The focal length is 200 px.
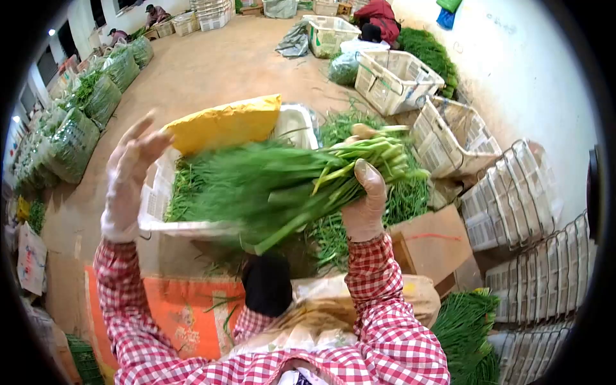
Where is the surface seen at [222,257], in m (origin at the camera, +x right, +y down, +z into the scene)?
(-0.355, 0.280, 0.795)

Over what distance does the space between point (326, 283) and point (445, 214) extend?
0.624 m

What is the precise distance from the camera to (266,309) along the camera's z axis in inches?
15.70

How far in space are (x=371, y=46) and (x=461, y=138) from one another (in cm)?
106.9

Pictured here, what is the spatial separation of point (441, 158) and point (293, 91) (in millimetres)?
1104

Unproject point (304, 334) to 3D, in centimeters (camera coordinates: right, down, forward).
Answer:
(0.4, 22.5, 25.9)

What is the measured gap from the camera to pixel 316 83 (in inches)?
55.42

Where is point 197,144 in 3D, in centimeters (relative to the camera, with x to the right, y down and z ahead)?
(-48.9, -23.5, 80.1)

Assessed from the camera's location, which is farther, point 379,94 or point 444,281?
point 379,94

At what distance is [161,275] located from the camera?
714 mm

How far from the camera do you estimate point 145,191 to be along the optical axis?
589mm

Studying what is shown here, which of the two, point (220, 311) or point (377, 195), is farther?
point (220, 311)

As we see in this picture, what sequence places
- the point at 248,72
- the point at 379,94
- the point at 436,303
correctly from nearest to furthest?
the point at 436,303 → the point at 379,94 → the point at 248,72

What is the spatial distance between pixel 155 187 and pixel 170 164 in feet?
0.565

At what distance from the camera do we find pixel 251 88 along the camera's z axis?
4.229ft

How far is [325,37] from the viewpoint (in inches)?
57.27

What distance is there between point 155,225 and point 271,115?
0.609 metres

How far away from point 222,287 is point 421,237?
0.854m

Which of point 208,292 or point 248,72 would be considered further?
point 248,72

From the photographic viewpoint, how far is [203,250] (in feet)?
2.677

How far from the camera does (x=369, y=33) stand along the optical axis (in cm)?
146.3

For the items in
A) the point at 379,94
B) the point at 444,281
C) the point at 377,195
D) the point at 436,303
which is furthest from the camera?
the point at 379,94

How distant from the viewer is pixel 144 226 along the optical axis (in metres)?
0.493
